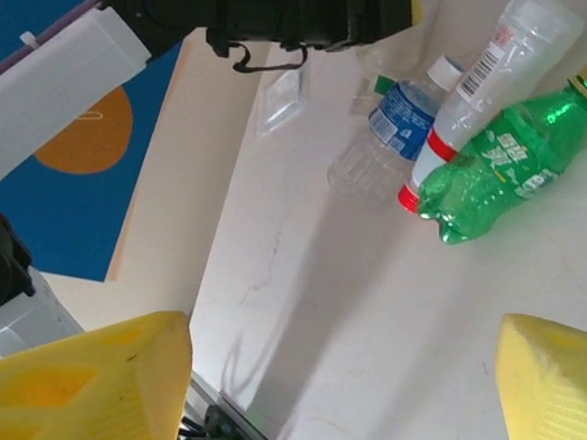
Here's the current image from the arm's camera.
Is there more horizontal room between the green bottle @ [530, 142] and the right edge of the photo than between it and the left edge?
no

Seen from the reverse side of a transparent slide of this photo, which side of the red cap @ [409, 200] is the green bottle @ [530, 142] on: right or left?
left

